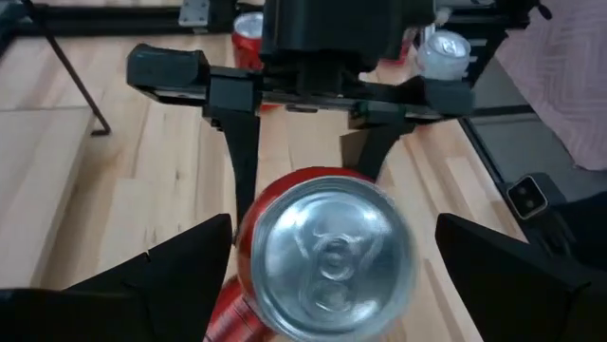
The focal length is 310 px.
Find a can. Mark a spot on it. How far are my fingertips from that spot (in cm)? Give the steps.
Where the fingertips would meet: at (334, 227), depth: about 11.0 cm
Can: at (327, 264), depth: about 9.7 cm
Forward = object depth - fingertip depth = 9.7 - 11.0 = -1.3 cm
Right of the fingertips: about -0.3 cm
Down from the fingertips: about 1.0 cm
Total distance = sqrt(forward^2 + right^2 + down^2) = sqrt((-1.3)^2 + (-0.3)^2 + 1.0^2) = 1.7 cm
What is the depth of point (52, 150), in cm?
34.7
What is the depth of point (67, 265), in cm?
31.3
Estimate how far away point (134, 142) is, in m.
0.42
